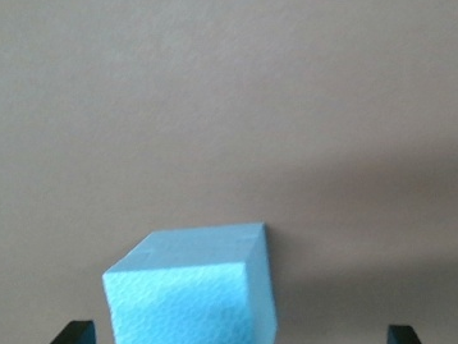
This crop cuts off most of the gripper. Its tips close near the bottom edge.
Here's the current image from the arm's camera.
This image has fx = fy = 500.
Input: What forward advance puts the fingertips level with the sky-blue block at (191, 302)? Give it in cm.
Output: About 3.6 centimeters
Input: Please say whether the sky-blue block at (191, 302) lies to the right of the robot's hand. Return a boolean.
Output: False
